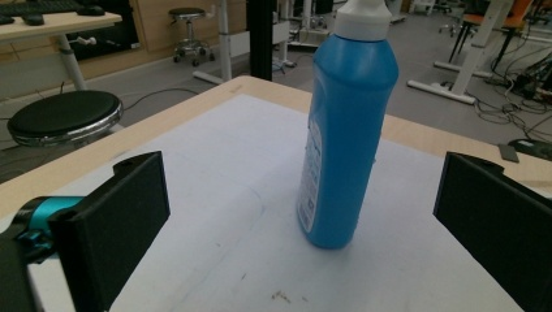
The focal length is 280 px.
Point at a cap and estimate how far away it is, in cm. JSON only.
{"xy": [362, 18], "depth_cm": 16.3}
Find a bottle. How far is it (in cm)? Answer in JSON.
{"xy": [356, 63], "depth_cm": 16.6}
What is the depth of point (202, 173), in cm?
33.2
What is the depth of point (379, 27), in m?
0.17
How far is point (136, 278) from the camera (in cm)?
22.2
